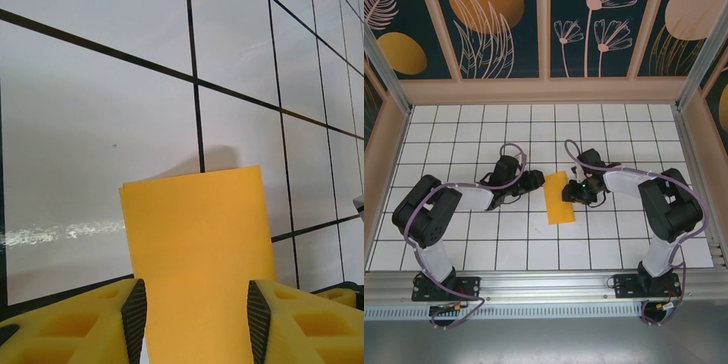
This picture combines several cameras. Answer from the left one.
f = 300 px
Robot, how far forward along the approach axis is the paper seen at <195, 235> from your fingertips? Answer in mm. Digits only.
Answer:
57
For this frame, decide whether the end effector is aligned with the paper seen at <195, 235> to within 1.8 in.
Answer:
yep
